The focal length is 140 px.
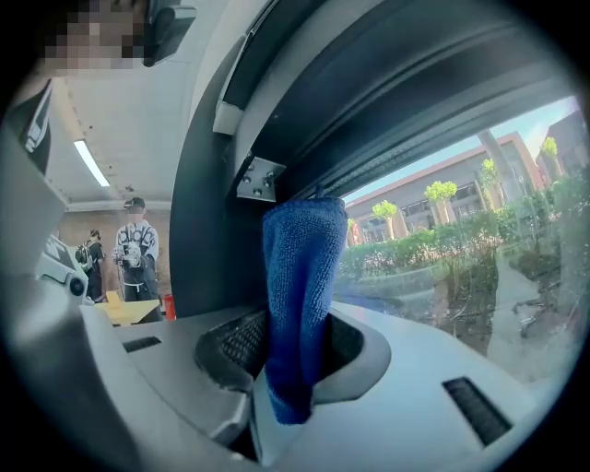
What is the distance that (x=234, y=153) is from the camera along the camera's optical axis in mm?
114

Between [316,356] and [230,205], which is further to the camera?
[230,205]

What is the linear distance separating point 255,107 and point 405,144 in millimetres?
111

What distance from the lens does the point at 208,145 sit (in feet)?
0.383

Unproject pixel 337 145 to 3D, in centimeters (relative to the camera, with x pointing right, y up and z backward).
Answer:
(3.4, 7.0, -9.6)

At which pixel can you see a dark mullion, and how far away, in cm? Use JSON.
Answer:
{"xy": [208, 248], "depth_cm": 11.4}

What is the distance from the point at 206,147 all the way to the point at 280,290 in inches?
5.97

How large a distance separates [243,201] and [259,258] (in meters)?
0.064

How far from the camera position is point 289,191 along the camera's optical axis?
0.152 metres

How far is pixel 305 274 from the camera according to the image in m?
0.078

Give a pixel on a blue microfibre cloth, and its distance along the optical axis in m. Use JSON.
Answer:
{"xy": [300, 304], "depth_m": 0.075}

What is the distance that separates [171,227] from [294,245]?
0.106 metres

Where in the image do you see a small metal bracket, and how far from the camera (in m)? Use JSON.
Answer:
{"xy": [261, 178], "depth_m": 0.147}

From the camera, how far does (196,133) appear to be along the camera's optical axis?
0.116 meters

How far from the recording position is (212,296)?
0.114m

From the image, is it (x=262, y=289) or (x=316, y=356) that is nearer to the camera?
(x=316, y=356)

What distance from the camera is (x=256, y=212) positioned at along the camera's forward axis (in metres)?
0.152

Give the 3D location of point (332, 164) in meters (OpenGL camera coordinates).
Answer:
(0.030, 0.057, -0.106)

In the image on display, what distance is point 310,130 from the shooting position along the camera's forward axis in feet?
0.315

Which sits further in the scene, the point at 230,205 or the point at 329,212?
the point at 230,205

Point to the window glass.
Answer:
(460, 248)
